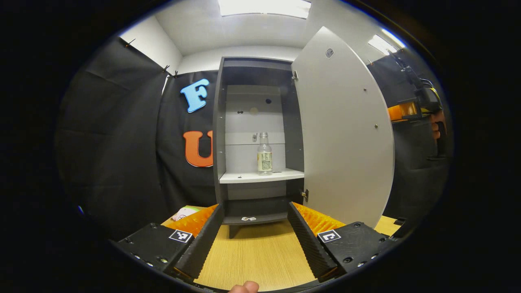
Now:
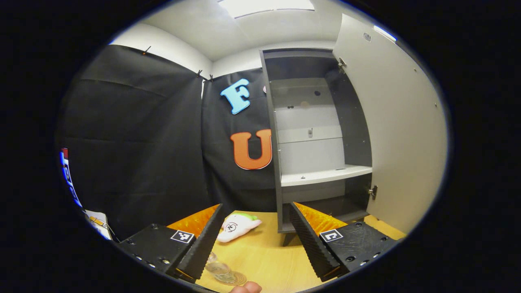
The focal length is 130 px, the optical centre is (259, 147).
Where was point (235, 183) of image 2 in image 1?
[185, 179]
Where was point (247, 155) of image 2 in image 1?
[197, 153]
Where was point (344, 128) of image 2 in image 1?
[287, 136]
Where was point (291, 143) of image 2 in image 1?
[236, 145]
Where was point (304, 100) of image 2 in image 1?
[254, 106]
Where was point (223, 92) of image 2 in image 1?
[183, 90]
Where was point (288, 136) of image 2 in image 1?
[234, 138]
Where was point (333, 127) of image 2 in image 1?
[277, 134]
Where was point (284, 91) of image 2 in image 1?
[237, 97]
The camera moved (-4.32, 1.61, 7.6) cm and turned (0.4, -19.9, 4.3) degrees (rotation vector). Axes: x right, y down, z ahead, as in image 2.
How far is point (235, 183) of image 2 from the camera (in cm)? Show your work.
Match in image 1: (185, 179)
Lens distortion: too large to triangulate
Depth ≈ 88.5 cm
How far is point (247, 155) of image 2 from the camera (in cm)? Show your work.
Match in image 1: (197, 153)
Lens distortion: small
Without the rotation = (197, 153) rotated by (-0.4, 19.9, -4.3) degrees = (247, 156)
Disparity in y = 156 - 155 = 1 px, too small to triangulate
Depth ≈ 87.9 cm
